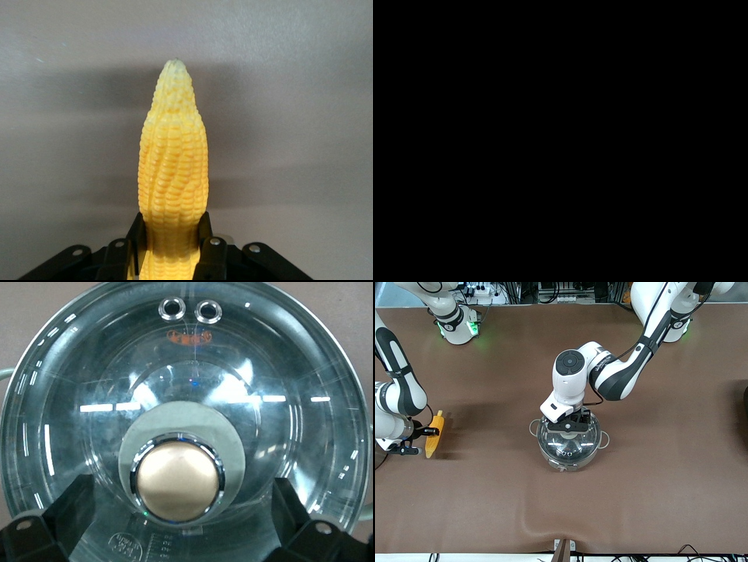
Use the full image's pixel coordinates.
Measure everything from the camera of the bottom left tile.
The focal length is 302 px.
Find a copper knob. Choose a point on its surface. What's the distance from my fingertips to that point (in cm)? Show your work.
Where the fingertips would meet: at (183, 493), depth ≈ 16.4 cm
Copper knob: at (177, 479), depth ≈ 13.6 cm
Ahead = object depth - fingertip depth = 13.6 - 16.4 = -2.8 cm
Right of the fingertips ≈ -0.1 cm
Down from the fingertips ≈ -1.7 cm
Total distance = √(ahead² + right² + down²) = √((-2.8)² + (-0.1)² + (-1.7)²) = 3.3 cm
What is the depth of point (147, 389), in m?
0.196
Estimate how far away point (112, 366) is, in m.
0.205
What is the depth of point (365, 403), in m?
0.184
